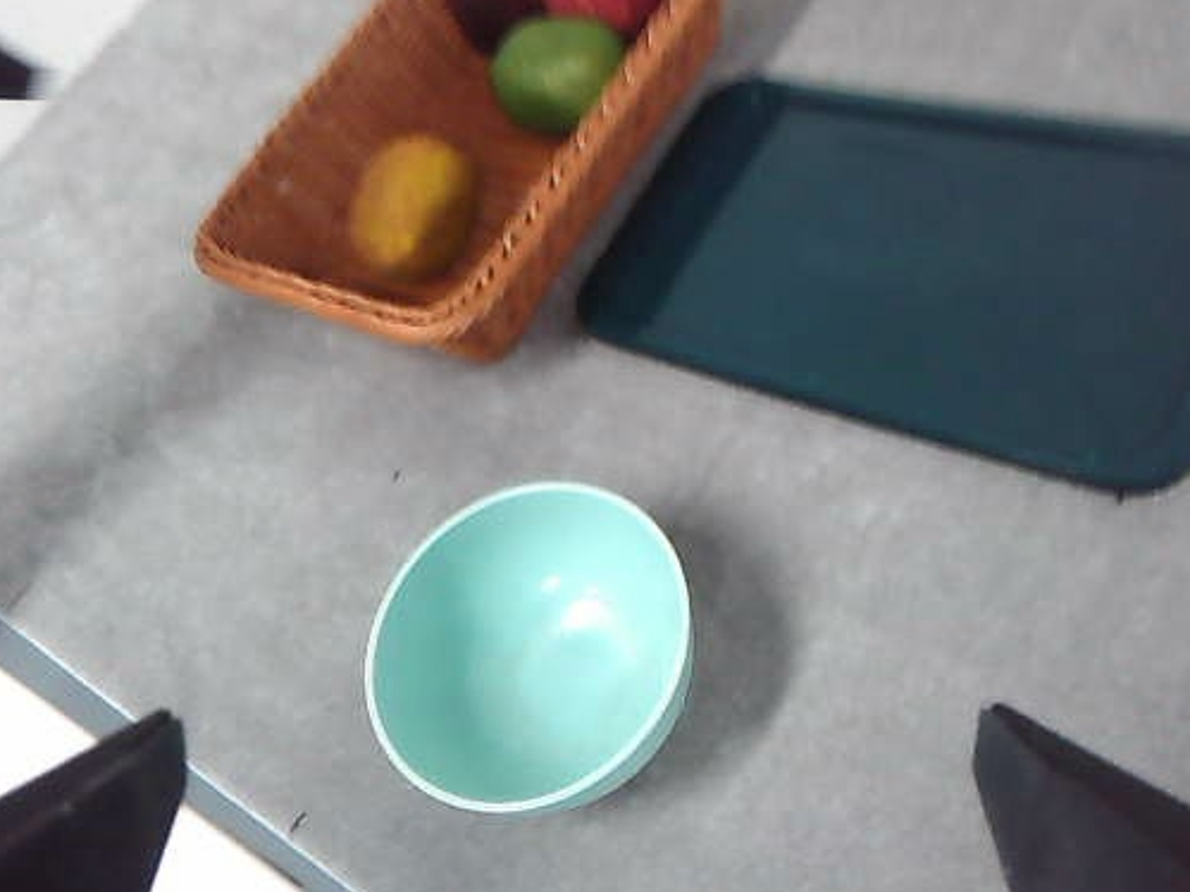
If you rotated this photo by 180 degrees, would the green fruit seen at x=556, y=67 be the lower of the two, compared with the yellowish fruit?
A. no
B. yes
B.
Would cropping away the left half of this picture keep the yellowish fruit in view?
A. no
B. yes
A.
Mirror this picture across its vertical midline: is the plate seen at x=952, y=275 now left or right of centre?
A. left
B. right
A.
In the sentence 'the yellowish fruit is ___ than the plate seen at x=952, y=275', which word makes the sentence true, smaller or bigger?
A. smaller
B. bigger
A.
